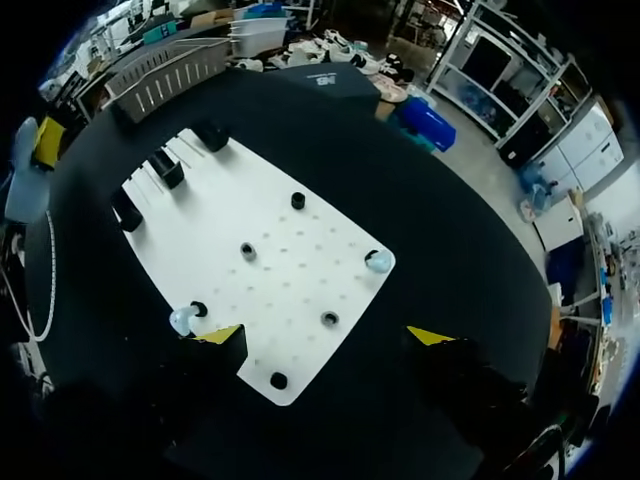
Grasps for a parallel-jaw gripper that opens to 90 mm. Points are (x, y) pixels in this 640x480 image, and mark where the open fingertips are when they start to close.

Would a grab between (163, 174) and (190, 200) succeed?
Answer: Yes

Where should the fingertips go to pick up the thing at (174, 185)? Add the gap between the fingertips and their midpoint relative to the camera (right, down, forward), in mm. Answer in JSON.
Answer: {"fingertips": [[161, 196], [195, 168]], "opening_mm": 45, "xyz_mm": [-143, -67, 162]}

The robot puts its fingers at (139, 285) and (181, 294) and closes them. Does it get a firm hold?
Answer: No

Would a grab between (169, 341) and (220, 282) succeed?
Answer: Yes

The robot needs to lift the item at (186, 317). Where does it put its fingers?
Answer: [[181, 305], [209, 334]]

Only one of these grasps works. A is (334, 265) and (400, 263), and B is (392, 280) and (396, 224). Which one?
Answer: A

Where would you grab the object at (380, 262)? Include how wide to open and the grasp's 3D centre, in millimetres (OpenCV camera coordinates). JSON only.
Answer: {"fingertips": [[356, 250], [383, 289]], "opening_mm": 38, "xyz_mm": [36, 15, 164]}

